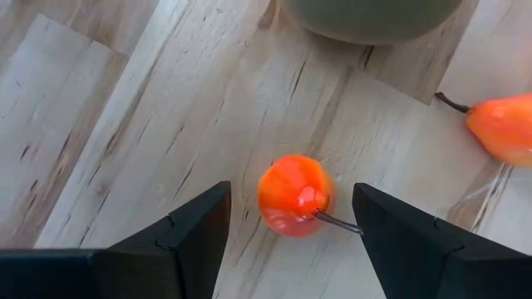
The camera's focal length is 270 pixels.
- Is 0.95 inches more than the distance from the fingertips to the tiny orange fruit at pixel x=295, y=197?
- yes
